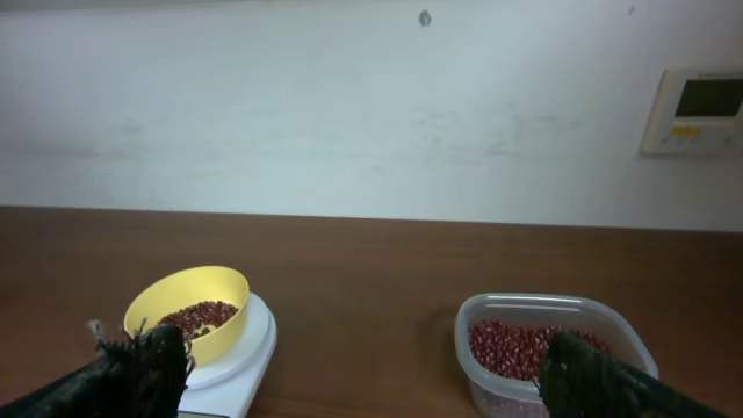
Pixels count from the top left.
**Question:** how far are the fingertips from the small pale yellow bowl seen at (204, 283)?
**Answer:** Approximately 39.7 cm.

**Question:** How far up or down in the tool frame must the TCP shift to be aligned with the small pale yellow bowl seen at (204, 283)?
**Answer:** Down: 19.1 cm.

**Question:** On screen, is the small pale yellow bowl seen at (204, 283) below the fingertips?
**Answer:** No.

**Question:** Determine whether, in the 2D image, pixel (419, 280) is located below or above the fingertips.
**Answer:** Above.

